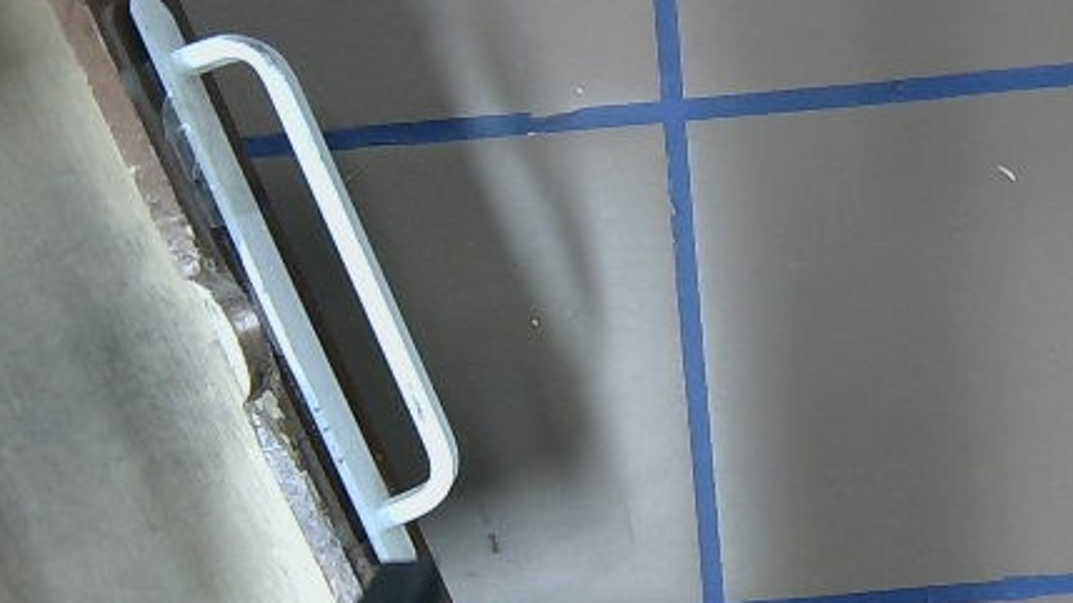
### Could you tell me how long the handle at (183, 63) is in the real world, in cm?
16.7

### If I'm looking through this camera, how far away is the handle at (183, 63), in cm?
36.5

